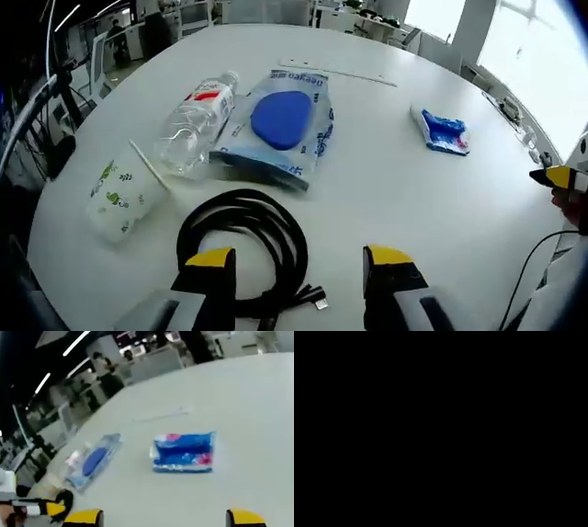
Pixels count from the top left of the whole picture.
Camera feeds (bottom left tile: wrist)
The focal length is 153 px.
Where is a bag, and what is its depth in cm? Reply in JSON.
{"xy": [93, 459], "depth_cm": 45.3}
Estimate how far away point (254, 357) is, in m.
0.65
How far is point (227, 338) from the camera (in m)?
2.17
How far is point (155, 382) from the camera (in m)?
0.93
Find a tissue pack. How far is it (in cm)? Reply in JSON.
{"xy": [183, 451], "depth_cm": 31.0}
